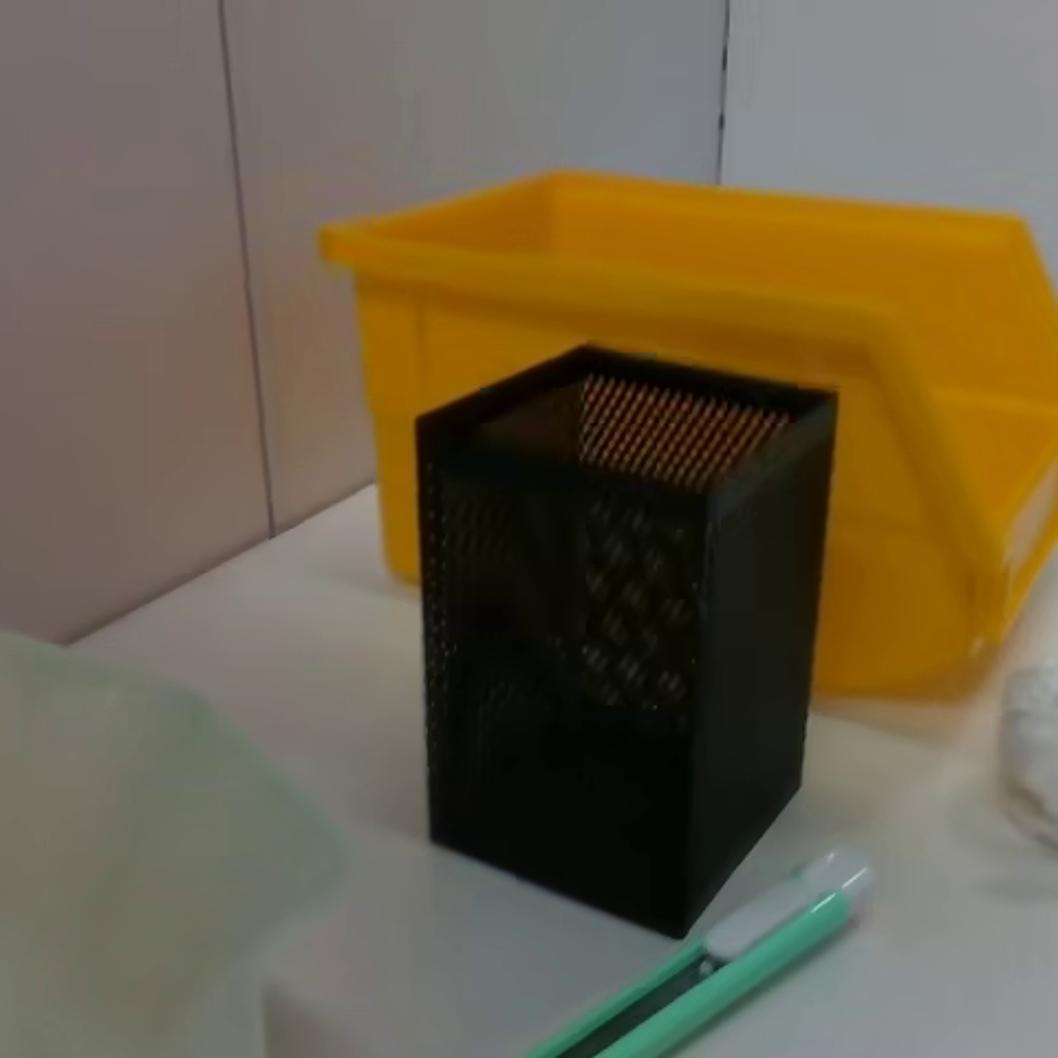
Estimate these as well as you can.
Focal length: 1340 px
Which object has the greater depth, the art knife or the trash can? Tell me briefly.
The trash can, by depth.
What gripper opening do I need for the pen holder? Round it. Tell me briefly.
About 10 cm across.
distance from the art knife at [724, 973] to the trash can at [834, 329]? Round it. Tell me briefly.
Around 16 cm, point to point.
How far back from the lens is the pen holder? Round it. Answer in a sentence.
That's 29 cm.
